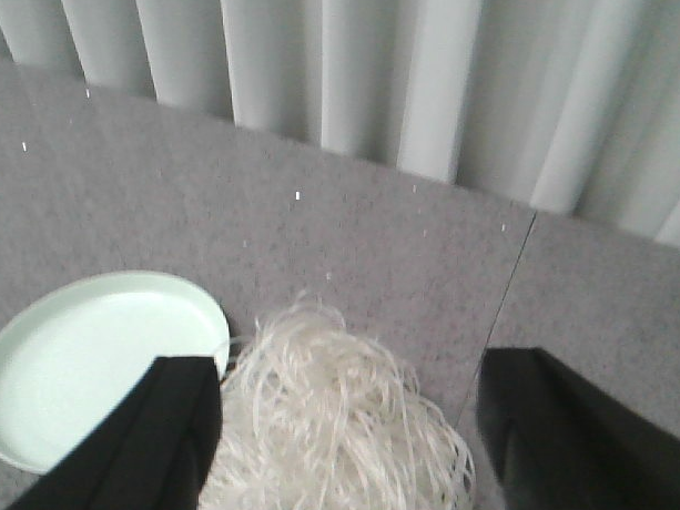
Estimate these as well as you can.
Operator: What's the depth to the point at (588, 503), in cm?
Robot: The camera is 7.2 cm from the point at (588, 503).
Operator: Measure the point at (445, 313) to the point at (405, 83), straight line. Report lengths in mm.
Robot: About 270 mm.
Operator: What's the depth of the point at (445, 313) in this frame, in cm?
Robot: About 49.8 cm from the camera.
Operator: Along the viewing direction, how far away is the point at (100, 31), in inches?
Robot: About 29.8 in.
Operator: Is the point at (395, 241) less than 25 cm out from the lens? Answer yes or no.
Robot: No
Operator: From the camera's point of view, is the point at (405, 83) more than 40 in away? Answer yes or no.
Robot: No
